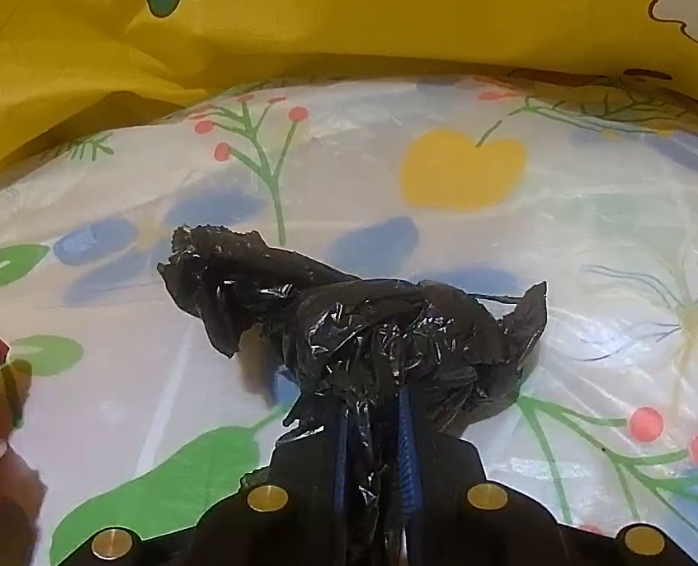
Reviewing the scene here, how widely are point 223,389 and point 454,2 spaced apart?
211 millimetres

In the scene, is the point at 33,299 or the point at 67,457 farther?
the point at 33,299

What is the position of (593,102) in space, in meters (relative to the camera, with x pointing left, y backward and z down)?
(-0.139, -0.255, -0.104)

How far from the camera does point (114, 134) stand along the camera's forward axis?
0.292 m

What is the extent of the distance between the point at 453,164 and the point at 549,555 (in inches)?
8.01

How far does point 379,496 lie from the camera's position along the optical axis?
4.15 inches

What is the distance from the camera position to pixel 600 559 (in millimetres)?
66

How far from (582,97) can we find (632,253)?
12.4 centimetres

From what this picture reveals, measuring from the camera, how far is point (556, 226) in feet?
0.654

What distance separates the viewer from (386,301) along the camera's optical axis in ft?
0.425

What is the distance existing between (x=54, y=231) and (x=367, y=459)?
0.229m

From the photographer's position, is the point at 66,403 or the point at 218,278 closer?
the point at 218,278

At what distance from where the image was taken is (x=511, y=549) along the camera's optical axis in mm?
64

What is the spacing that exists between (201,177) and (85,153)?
0.098 m

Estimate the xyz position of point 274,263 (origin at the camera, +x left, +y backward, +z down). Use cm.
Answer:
(2.1, -14.4, -0.6)

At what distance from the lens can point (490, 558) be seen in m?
0.067

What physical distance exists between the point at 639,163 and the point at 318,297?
7.10 inches

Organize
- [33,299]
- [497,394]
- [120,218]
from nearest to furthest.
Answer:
1. [497,394]
2. [33,299]
3. [120,218]

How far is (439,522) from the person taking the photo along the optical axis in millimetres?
73

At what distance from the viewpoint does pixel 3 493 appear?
0.475 feet

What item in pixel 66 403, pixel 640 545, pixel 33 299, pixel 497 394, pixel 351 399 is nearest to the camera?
pixel 640 545

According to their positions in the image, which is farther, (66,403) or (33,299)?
(33,299)

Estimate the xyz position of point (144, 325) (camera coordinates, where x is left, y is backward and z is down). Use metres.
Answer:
(0.085, -0.200, 0.017)
